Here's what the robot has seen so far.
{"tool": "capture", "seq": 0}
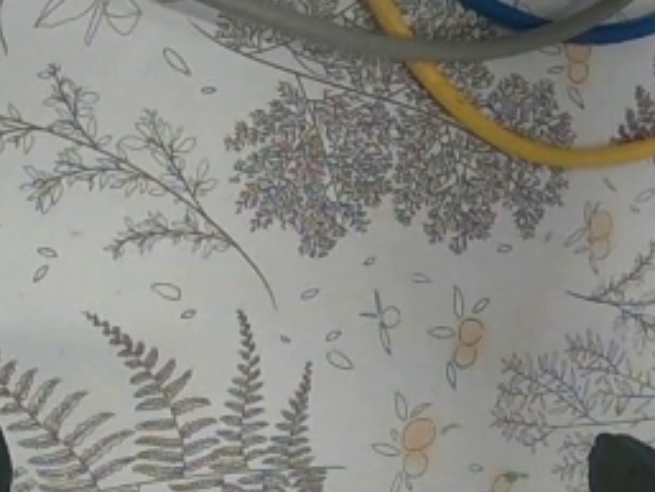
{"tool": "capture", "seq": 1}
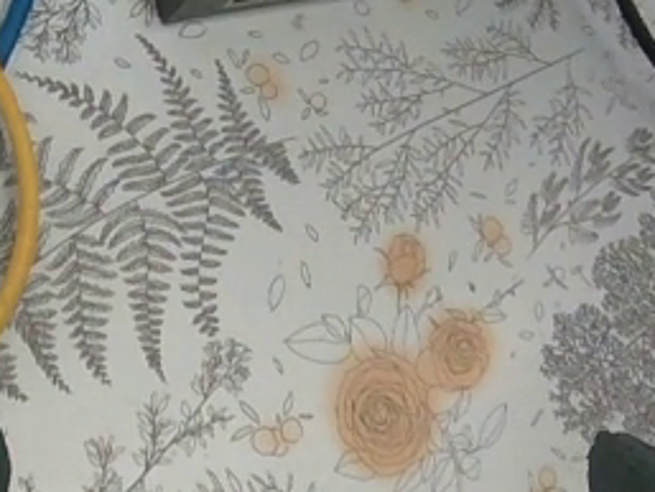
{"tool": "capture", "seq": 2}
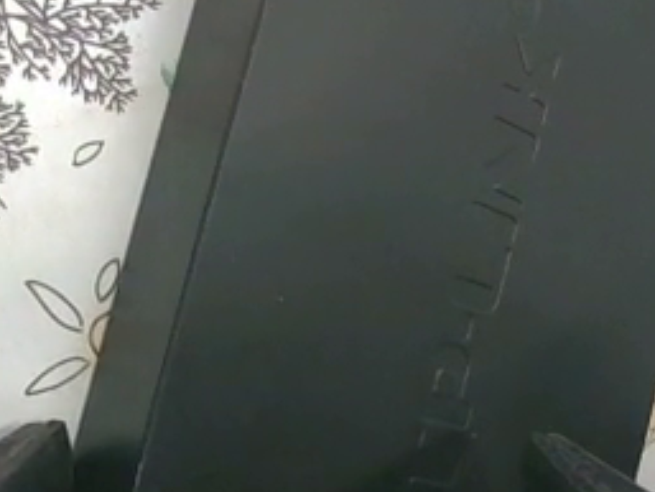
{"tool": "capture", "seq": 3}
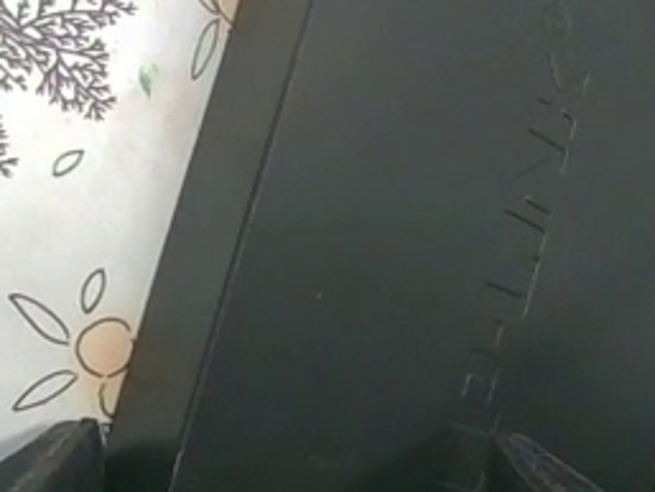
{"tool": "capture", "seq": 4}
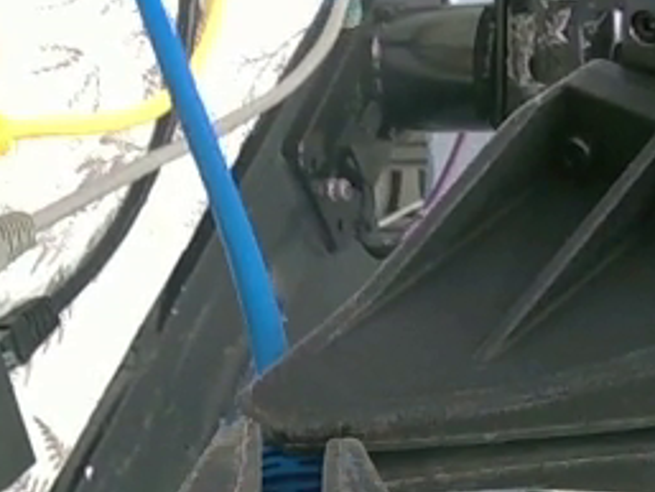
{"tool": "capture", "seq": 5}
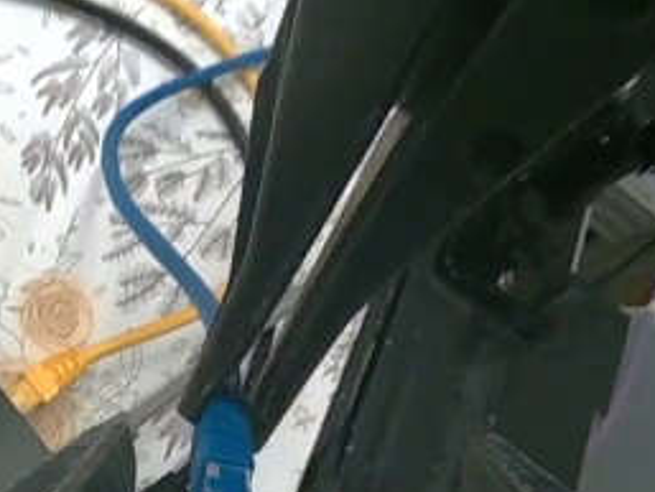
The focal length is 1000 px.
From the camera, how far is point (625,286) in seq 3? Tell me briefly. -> Its depth is about 17.7 cm.
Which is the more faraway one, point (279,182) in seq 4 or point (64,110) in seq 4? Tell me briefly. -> Point (279,182) in seq 4 lies farther out.
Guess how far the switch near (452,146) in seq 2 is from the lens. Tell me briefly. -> Somewhere near 15.6 cm.
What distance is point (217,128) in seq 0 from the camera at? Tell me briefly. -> About 26.6 cm from the camera.
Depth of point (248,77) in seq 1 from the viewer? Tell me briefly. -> That's 34.8 cm.
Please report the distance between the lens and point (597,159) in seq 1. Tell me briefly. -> About 43.0 cm from the camera.
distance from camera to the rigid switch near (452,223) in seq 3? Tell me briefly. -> 15.6 cm from the camera.
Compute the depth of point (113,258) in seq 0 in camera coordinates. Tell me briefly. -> That's 25.7 cm.
